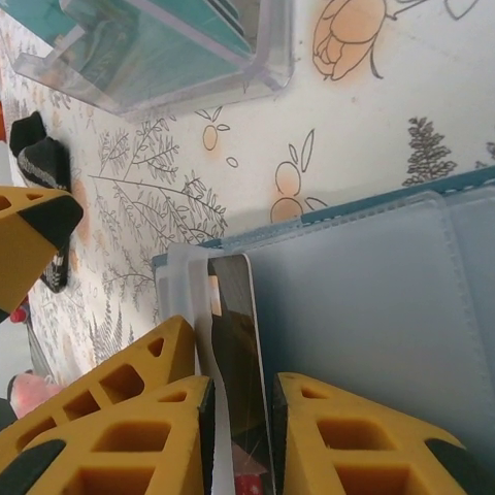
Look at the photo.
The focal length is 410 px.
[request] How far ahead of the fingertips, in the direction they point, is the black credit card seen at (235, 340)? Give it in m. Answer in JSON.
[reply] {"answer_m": 0.018}
